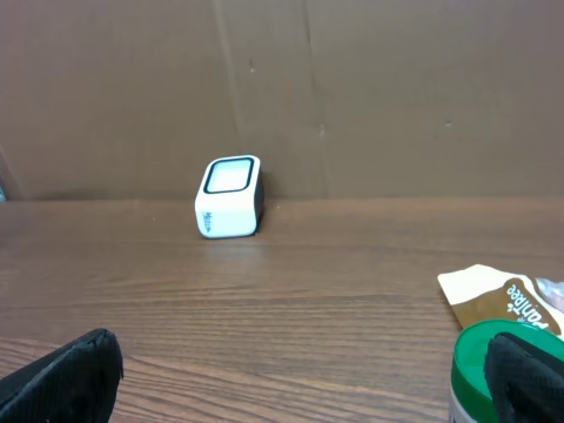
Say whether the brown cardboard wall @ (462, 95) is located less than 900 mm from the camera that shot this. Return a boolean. true
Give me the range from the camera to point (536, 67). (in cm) about 46.8 cm
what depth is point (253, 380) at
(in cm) about 32.5 cm
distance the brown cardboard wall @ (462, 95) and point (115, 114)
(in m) about 0.608 m
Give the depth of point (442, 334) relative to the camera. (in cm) about 33.3 cm
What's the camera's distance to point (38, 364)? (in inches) about 3.0 in
